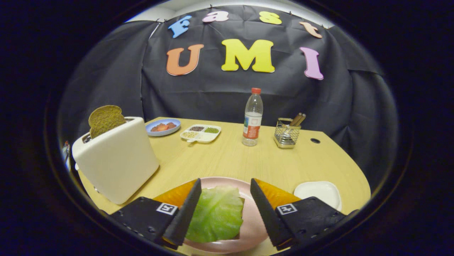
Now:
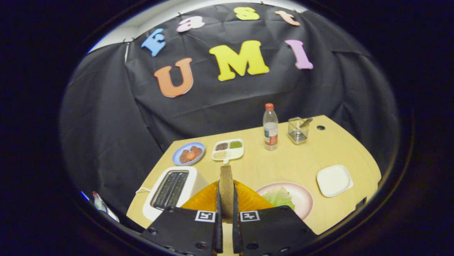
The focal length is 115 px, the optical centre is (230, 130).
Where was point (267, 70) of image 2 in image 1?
[272, 70]
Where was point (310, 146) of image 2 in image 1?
[297, 154]
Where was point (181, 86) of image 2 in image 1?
[185, 67]
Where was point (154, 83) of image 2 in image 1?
[164, 60]
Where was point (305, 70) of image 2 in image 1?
[313, 80]
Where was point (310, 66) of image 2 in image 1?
[320, 77]
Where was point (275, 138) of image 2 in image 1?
[255, 131]
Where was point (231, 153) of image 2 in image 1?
[202, 136]
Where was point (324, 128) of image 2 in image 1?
[319, 142]
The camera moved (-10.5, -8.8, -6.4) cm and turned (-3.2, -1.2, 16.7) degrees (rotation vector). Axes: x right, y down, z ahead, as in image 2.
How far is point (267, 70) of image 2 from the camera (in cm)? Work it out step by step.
Same point in image 1: (272, 70)
Lens distortion: too large to triangulate
Depth by eye: about 66.4 cm
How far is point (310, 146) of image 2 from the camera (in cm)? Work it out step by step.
Same point in image 1: (297, 154)
Lens distortion: too large to triangulate
Depth by eye: about 44.3 cm
